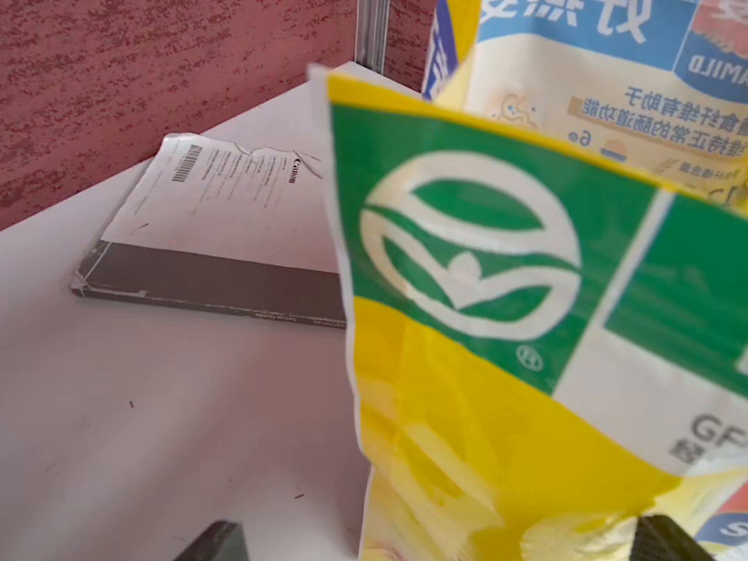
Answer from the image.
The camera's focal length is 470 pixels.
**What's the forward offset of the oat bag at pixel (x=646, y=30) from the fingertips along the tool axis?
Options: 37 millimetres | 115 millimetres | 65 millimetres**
115 millimetres

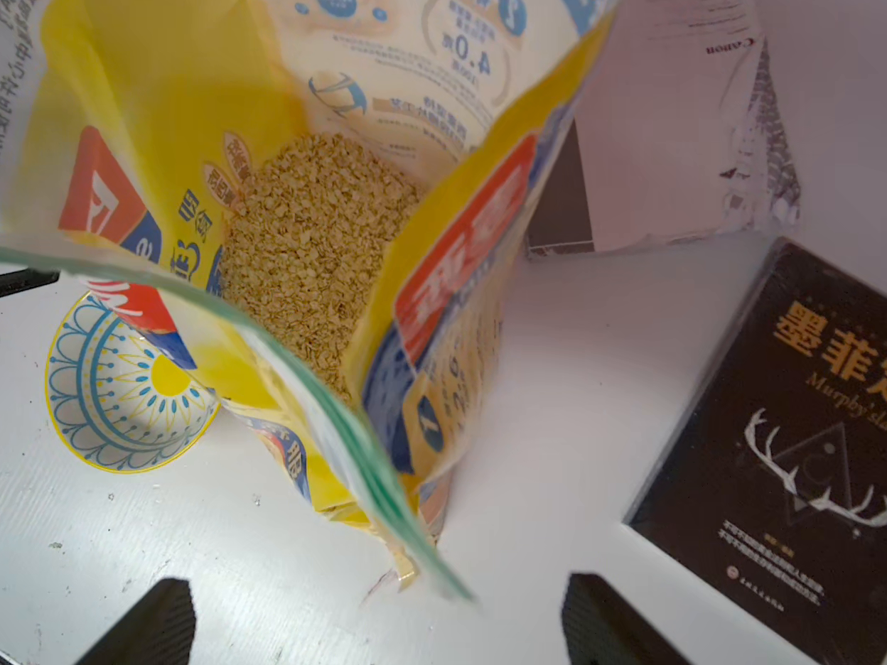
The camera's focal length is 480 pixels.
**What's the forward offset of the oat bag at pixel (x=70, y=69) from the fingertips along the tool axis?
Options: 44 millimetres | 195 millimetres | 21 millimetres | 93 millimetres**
93 millimetres

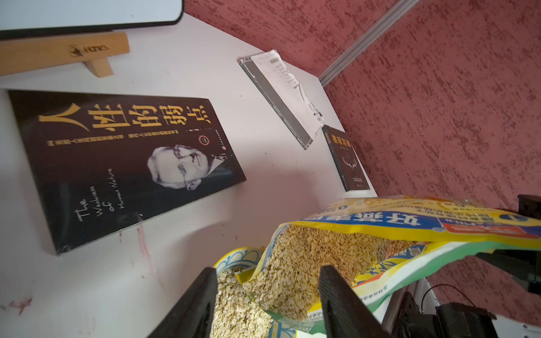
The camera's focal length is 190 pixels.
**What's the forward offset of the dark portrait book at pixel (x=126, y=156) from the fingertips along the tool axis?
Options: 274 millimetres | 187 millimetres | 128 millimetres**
128 millimetres

